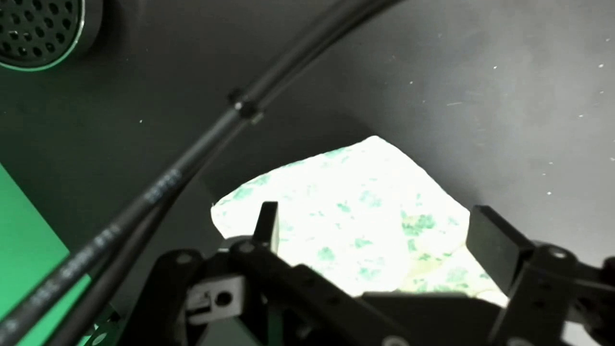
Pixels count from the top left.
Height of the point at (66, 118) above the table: 0.0 centimeters.
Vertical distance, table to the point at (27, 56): 3.1 centimeters.
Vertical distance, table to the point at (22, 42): 3.1 centimeters.
